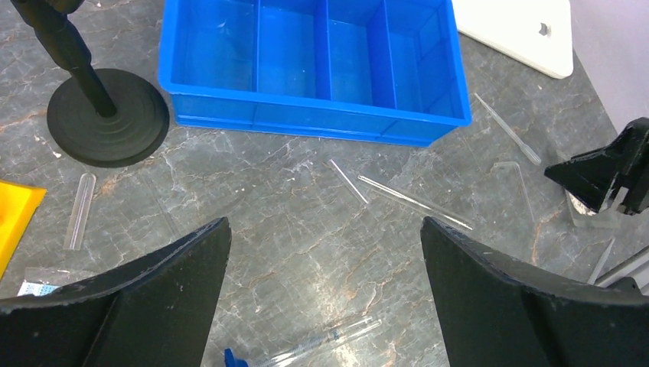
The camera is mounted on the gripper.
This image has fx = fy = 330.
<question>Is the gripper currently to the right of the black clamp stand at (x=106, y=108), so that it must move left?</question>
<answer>Yes</answer>
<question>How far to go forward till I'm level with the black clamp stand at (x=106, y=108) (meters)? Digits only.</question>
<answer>0.184</answer>
